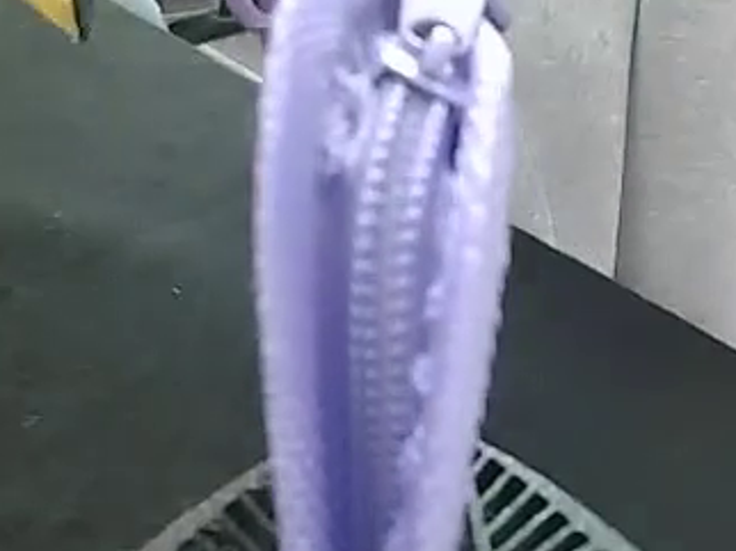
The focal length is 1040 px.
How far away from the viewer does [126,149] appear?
0.520 meters

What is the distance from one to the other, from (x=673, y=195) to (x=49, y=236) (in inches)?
12.19

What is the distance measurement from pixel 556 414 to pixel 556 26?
19.7cm

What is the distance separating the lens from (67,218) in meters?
0.464

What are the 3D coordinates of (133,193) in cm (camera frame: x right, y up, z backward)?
(-10.8, 3.8, -49.0)

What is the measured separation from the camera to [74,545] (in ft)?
1.077

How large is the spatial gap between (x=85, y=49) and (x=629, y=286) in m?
0.332

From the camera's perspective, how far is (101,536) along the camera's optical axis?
33.3 cm

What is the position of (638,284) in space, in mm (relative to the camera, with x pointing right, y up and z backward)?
(149, -5, -559)

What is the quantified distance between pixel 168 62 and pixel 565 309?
0.904 feet

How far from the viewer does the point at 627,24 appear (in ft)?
1.630

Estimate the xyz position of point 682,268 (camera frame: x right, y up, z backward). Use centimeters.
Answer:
(17.3, 0.4, -55.7)

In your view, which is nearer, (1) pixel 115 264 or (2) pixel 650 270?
(1) pixel 115 264

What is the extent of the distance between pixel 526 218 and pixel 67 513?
298 mm

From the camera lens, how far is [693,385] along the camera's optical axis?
18.16 inches

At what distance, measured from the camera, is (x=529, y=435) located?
0.411 meters

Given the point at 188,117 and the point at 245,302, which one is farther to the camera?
the point at 188,117

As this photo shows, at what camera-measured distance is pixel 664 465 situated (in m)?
0.414

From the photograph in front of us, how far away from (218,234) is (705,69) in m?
0.252

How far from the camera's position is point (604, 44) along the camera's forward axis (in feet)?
1.636
